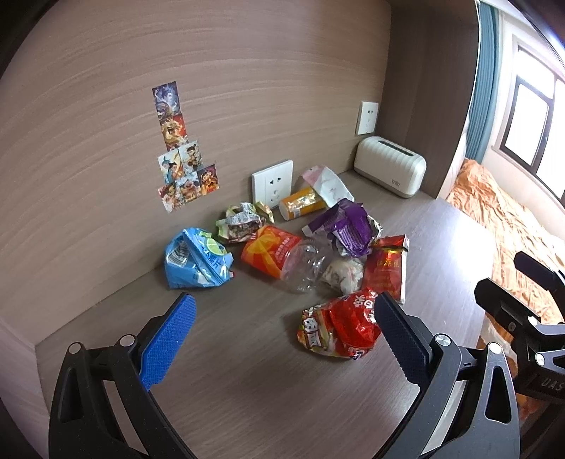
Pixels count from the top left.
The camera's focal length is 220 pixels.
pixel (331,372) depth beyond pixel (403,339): 12 cm.
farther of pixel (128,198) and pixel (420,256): Pixel (420,256).
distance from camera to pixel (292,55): 23 cm.
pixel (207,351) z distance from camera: 21 cm.
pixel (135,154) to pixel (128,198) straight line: 5 cm.
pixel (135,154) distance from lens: 18 cm.
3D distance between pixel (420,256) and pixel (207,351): 35 cm.
